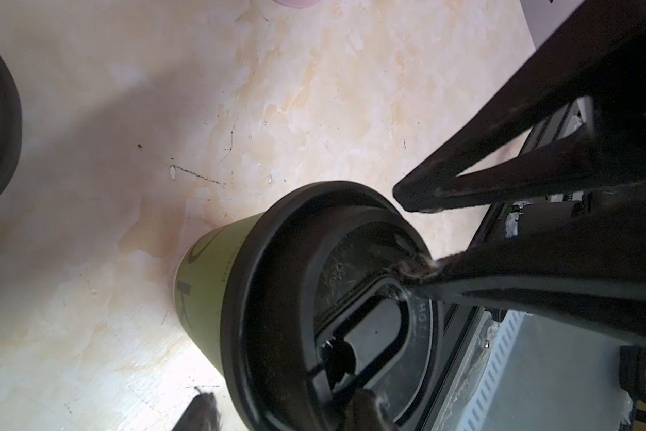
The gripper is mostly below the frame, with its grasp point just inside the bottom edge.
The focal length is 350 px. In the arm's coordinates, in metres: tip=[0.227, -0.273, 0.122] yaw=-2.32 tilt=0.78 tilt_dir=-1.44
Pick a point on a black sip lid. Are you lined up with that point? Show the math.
Black sip lid: at (272, 308)
Going straight down, the gripper lands at: (277, 417)
Offset right in the picture ~ -0.003 m
Offset up in the picture ~ 0.028 m
Picture right, in the arm's axes = (cos(yaw), sin(yaw)) = (cos(-2.32), sin(-2.32)) = (-0.681, -0.732)
Picture up, in the arm's axes = (-sin(yaw), cos(yaw)) = (0.732, -0.681)
Move = offset right * picture right + offset up * picture up = -0.003 * (-0.681, -0.732) + 0.028 * (0.732, -0.681) = (0.023, -0.017) m
Target = tip + move = (0.227, -0.273) + (0.023, -0.017) = (0.250, -0.290) m
Distance to move = sqrt(0.023**2 + (-0.017)**2) = 0.029 m
Lined up (within 0.02 m)? 0.029 >= 0.02, so no
